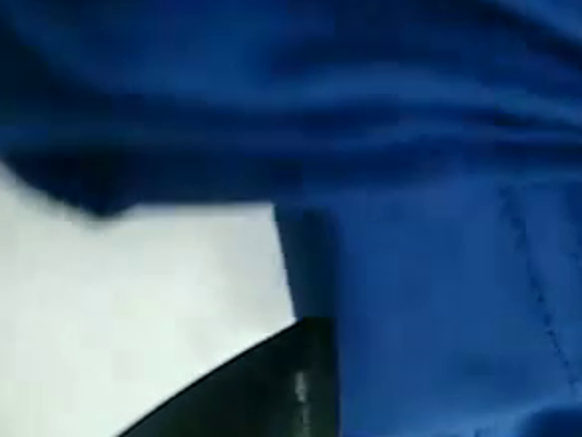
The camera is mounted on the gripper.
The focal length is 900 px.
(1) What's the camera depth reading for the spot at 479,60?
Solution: 115 millimeters
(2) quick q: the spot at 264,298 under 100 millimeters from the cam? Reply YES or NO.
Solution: NO
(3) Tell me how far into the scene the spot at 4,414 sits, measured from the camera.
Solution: 191 millimeters
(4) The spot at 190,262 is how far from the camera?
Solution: 161 millimeters
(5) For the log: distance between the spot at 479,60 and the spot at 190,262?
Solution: 68 millimeters
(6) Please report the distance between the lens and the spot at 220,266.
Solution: 160 millimeters
